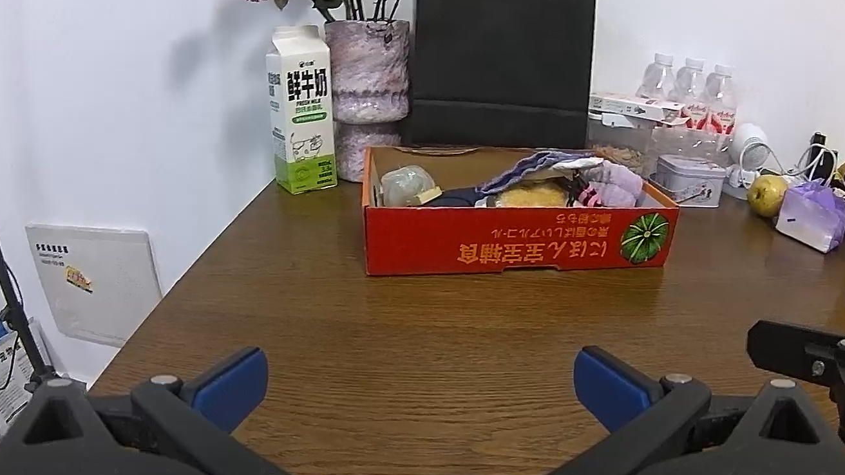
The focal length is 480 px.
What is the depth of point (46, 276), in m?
0.954
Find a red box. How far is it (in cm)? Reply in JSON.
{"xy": [408, 240], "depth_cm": 43.8}
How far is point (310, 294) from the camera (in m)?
0.425
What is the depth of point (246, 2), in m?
0.708
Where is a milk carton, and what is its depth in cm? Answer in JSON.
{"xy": [300, 56], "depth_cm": 59.2}
